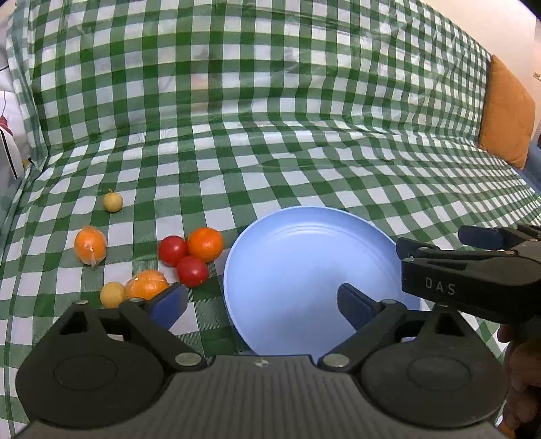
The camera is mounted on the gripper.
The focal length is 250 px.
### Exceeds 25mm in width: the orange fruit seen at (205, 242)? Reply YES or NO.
YES

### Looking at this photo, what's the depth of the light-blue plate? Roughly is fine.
258mm

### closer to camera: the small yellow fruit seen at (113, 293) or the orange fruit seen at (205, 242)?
the small yellow fruit

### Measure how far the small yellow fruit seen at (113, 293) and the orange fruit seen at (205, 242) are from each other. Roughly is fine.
105mm

